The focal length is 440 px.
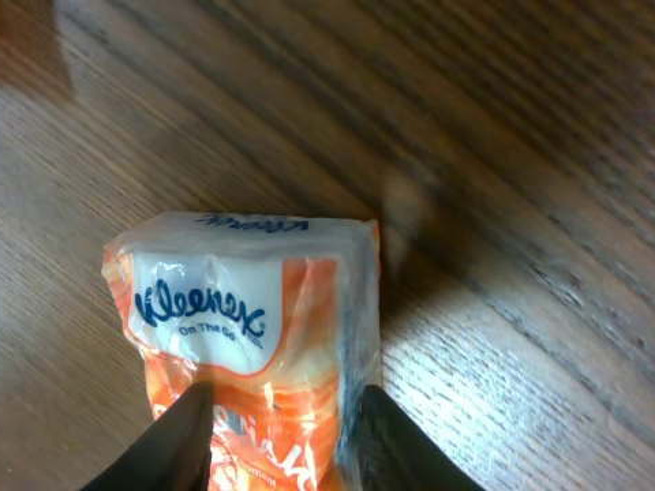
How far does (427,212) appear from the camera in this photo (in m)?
0.093

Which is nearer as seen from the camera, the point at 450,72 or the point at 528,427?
the point at 450,72

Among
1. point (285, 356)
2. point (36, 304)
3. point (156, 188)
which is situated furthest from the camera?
point (36, 304)

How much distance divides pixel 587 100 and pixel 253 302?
0.067m

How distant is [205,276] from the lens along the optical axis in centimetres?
7.7

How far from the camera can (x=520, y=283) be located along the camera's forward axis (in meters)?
0.095

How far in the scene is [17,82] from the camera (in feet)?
0.333

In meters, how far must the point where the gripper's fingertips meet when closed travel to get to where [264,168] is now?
0.052

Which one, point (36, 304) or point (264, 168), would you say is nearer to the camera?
point (264, 168)

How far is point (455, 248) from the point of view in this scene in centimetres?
9.5

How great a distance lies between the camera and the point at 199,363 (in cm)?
8.3

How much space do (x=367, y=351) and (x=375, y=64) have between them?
2.27 inches

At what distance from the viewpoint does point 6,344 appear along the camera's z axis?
0.461ft

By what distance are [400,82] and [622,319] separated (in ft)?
0.211

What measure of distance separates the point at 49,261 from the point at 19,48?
0.057m

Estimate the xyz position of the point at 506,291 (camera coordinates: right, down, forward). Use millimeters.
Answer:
(37, 10, 96)

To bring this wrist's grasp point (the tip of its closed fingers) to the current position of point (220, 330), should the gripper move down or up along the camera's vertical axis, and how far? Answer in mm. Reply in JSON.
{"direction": "up", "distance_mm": 19}

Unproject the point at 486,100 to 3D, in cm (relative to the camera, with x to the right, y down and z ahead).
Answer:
(2.8, -2.6, 8.3)

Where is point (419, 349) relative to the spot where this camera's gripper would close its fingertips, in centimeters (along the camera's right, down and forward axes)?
(3.1, -1.0, 1.2)

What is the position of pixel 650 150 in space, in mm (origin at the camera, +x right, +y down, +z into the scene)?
(55, -16, 81)

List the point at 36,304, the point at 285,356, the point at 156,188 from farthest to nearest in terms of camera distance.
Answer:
1. the point at 36,304
2. the point at 156,188
3. the point at 285,356

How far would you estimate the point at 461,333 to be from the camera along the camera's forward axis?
0.335 feet

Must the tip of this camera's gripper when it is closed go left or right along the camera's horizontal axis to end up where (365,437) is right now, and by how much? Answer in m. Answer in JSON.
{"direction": "right", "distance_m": 0.017}

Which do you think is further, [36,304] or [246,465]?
[36,304]

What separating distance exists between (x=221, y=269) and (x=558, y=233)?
0.065 meters

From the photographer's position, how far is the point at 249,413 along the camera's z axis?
0.084m

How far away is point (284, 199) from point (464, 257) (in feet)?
0.131
